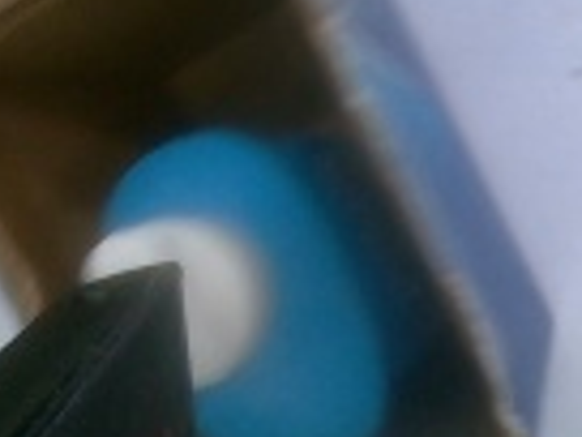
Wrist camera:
In the actual world, the spot at (113, 344) is how far from the spot at (408, 10)? Roughly is fine.
0.27 m.
In the actual world, the spot at (549, 126) is how far from the spot at (74, 374)? Roughly is fine.
0.27 m.
In the actual world, the spot at (335, 340) is how far from the spot at (66, 366)? Roughly is fine.
0.14 m.
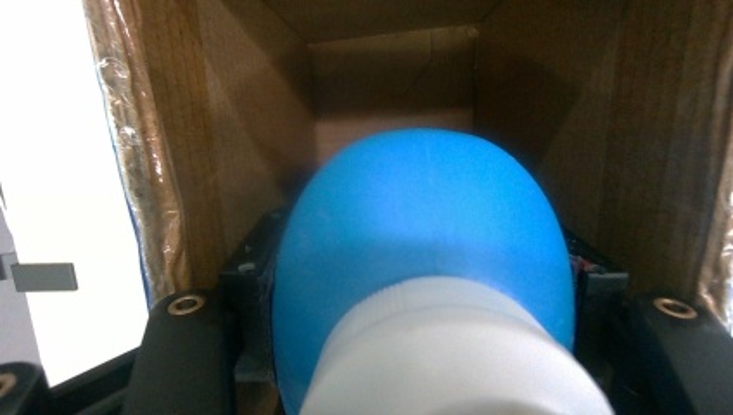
In the actual world, the spot at (638, 358) is how far from the spot at (87, 168)? Roughly is fine.
0.31 m.
In the actual world, the spot at (697, 197) is how far from the spot at (616, 346)? Roughly is fine.
0.03 m.
In the actual world, the spot at (341, 294) is how far from the spot at (676, 338)? Roughly is fine.
0.06 m.
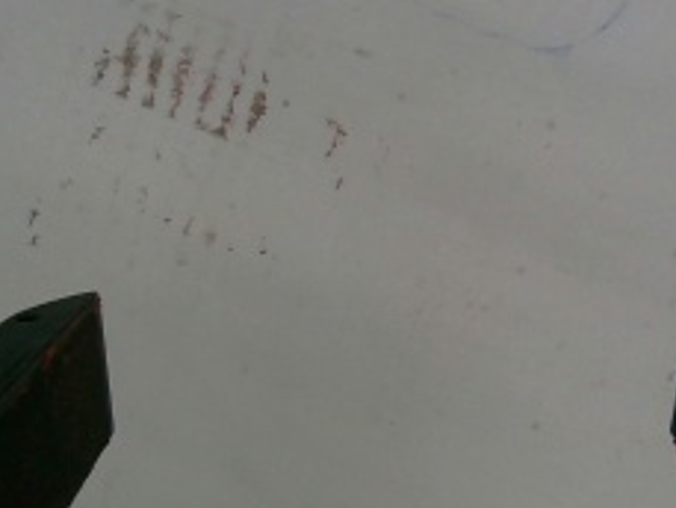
In the actual world, the spot at (119, 279) is how far from the spot at (276, 240)? Roughly is fine.
0.08 m.
In the actual world, the spot at (633, 211) is how far from the spot at (482, 19)? Roughly is fine.
0.11 m.
In the actual world, the spot at (591, 231) is how far from the spot at (408, 506)? Roughly is fine.
0.15 m.
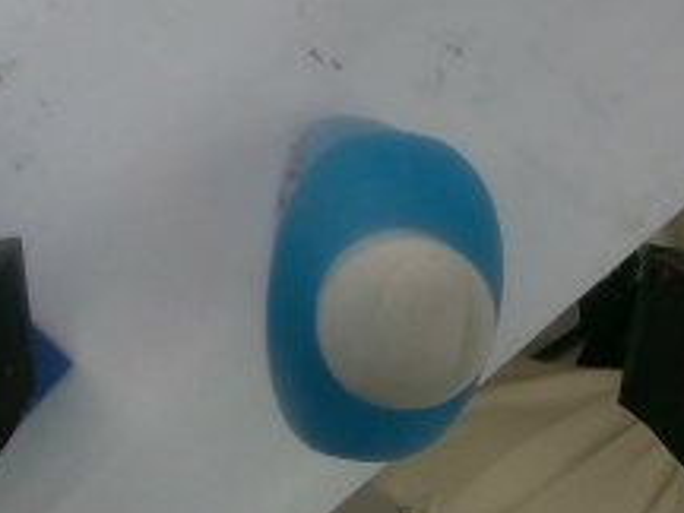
In the actual world, the spot at (26, 99) is how far from the spot at (52, 372)? Roughly is fine.
0.11 m.
In the actual world, the spot at (514, 4) is how far from the spot at (201, 220)? Roughly is fine.
0.15 m.
In the actual world, the spot at (596, 451) is how far from the spot at (172, 454)? Roughly is fine.
0.23 m.
